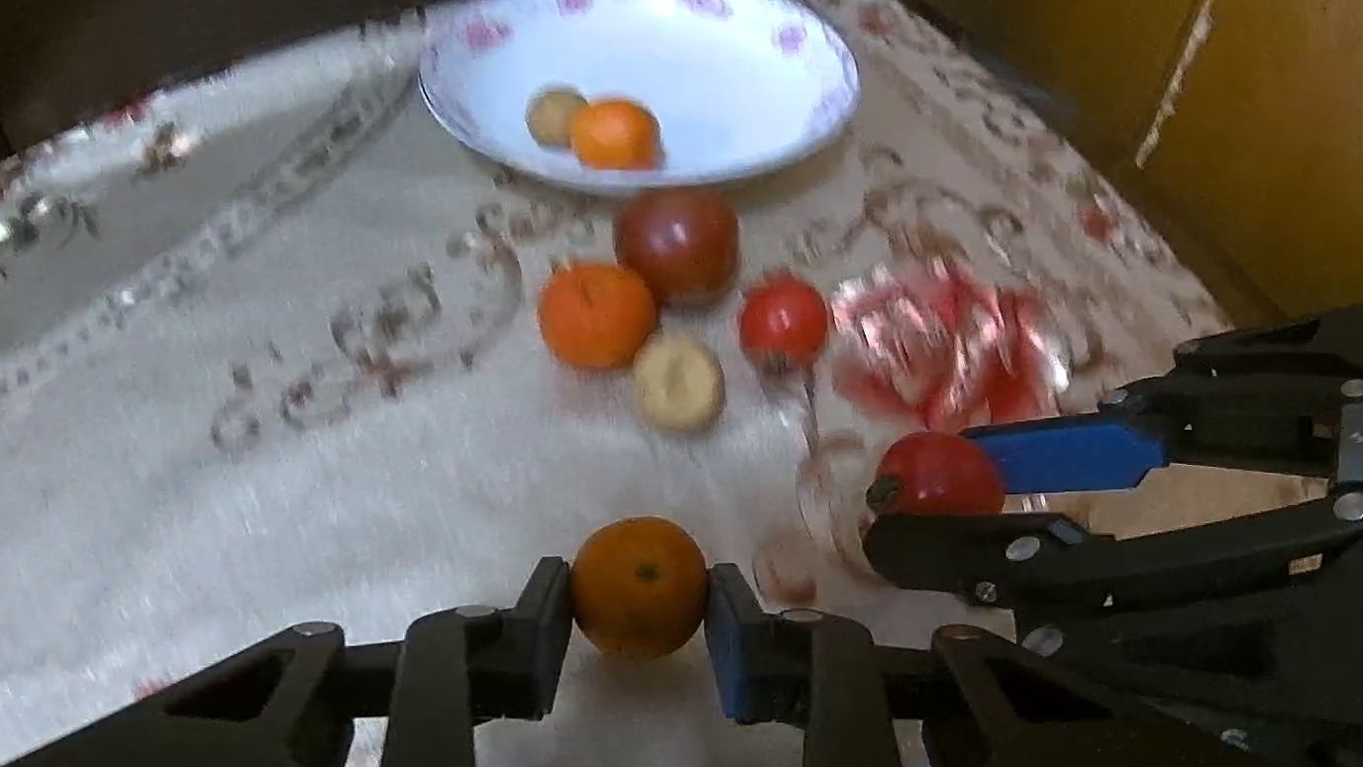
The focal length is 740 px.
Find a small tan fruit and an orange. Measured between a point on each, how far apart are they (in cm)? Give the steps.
Small tan fruit: pixel (680, 386), depth: about 21.0 cm
Orange: pixel (641, 579), depth: about 14.3 cm
Gap in the image plane: about 4.1 cm
Depth gap = 21.0 - 14.3 = 6.7 cm
Distance = sqrt(gap in the image plane^2 + depth gap^2) = sqrt(4.1^2 + 6.7^2) = 7.9 cm
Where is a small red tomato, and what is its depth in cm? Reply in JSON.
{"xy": [927, 472], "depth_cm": 16.1}
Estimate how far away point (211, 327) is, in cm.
23.5
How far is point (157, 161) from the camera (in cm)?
28.4
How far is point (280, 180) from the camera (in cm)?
28.1
